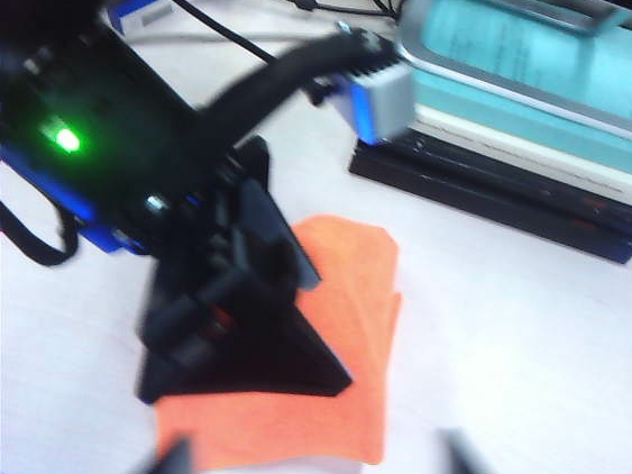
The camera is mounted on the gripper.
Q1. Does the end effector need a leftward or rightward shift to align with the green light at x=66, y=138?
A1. left

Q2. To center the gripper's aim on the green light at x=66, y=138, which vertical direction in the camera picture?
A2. up

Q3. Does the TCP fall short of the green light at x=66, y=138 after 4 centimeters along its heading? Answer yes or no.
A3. yes

